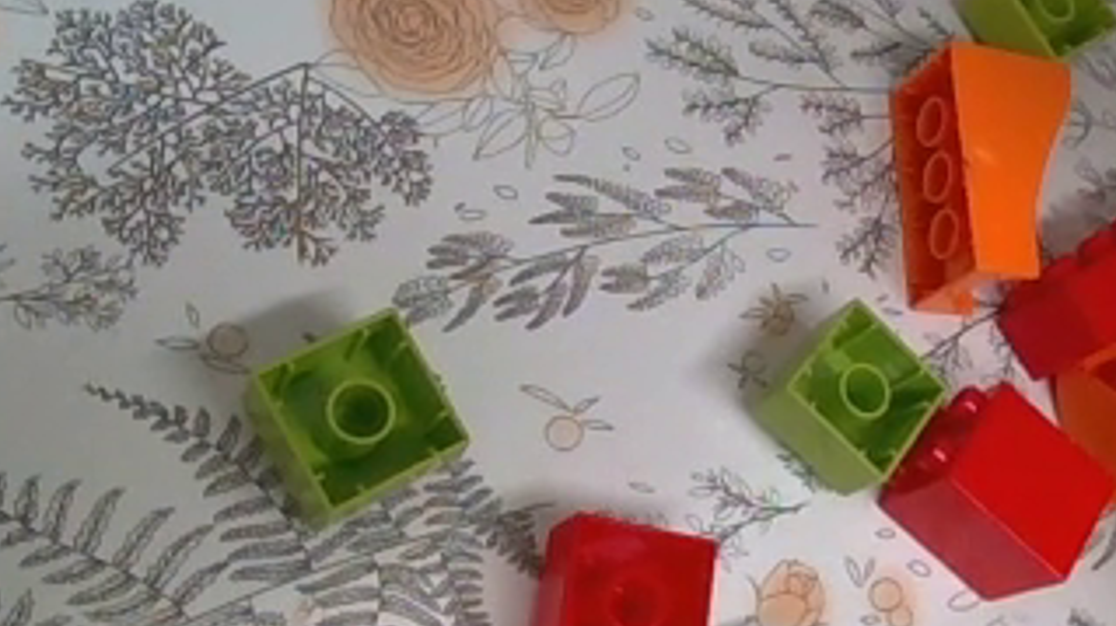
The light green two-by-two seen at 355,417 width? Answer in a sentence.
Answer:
My estimate is 34mm.
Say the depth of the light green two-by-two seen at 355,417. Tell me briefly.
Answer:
Estimated at 267mm.
